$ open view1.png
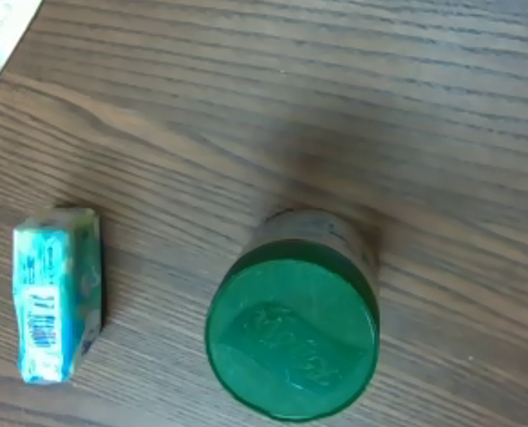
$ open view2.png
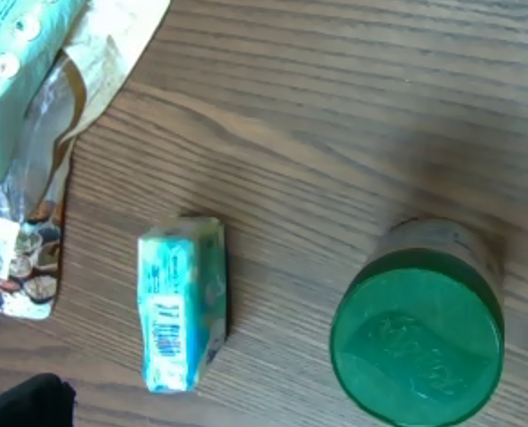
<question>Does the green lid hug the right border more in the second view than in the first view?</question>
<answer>Yes</answer>
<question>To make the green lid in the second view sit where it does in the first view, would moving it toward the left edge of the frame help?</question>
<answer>Yes</answer>
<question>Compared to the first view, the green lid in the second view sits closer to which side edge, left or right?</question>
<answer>Right</answer>
